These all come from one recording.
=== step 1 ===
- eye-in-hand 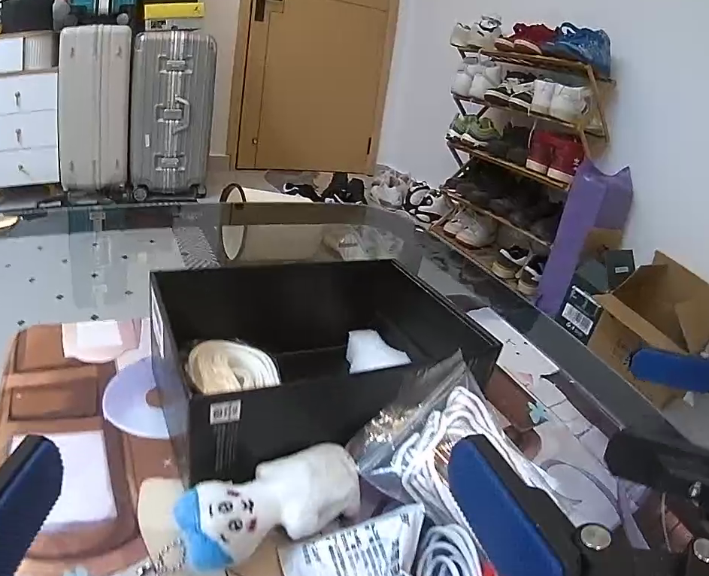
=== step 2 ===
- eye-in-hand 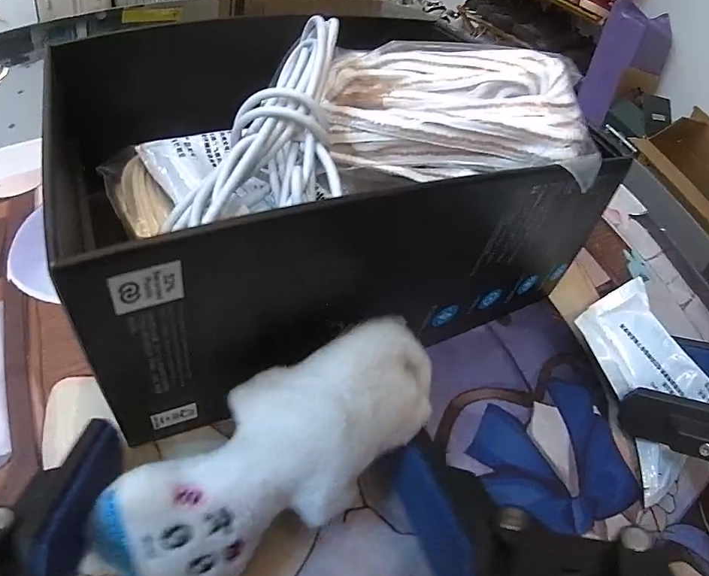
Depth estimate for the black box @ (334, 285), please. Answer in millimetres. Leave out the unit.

102

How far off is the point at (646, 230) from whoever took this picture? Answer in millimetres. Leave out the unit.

263

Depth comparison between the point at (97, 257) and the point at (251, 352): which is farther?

point at (251, 352)

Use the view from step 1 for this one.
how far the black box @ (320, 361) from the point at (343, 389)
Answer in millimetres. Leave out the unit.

129

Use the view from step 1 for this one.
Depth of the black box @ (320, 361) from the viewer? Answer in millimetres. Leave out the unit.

329

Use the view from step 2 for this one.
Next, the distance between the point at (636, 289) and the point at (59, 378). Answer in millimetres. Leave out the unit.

227

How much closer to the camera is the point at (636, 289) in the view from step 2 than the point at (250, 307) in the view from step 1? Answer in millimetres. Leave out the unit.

113

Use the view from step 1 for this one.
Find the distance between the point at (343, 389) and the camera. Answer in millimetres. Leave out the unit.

202

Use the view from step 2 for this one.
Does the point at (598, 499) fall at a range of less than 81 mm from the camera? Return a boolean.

False

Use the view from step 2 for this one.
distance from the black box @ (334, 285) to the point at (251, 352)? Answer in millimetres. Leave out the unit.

25

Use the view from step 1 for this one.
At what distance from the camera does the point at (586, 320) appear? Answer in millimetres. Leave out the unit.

1363

